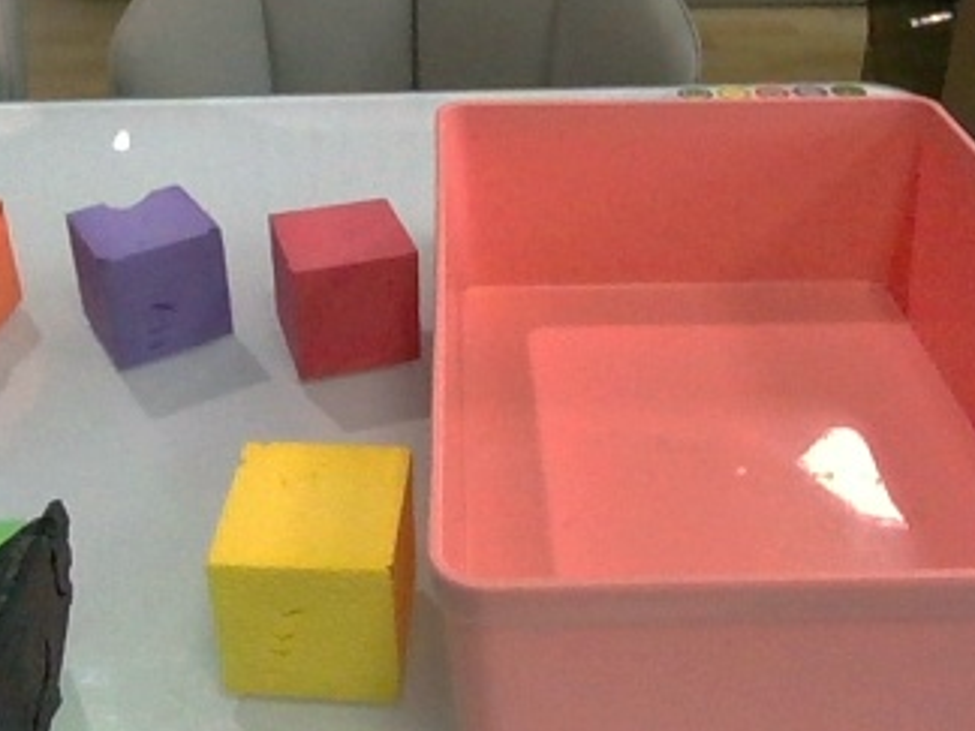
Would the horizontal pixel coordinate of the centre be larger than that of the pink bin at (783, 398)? no
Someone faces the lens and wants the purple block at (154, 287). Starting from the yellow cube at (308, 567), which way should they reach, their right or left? right
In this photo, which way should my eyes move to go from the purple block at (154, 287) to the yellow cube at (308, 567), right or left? right
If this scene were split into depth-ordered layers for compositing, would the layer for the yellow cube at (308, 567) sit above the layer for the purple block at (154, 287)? yes
